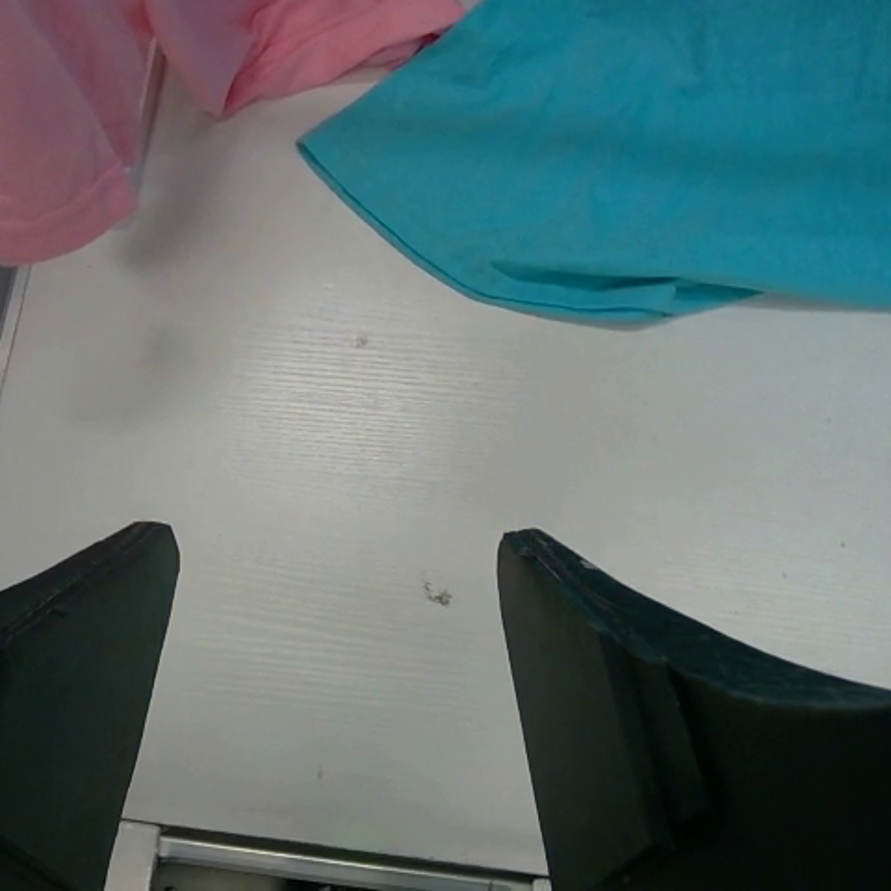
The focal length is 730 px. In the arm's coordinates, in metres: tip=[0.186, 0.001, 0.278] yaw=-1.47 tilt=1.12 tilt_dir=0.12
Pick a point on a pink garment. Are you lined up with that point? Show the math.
Pink garment: pixel (39, 78)
Spot straight below the gripper: (363, 597)
Gap right in the image ≈ -0.124 m
Gap up in the image ≈ 0.191 m
Image right, in the arm's axes = (cos(yaw), sin(yaw)) = (cos(-1.47), sin(-1.47)) = (0.101, -0.995)
Image up, in the arm's axes = (-sin(yaw), cos(yaw)) = (0.995, 0.101)
Move = gap right · image right + gap up · image up = -0.124 · (0.101, -0.995) + 0.191 · (0.995, 0.101) = (0.178, 0.143) m
Goal = tip + move = (0.186, 0.001) + (0.178, 0.143) = (0.364, 0.144) m
Distance to move = √(0.178² + 0.143²) = 0.228 m
Lined up (within 0.02 m)? 0.228 ≥ 0.02, so no
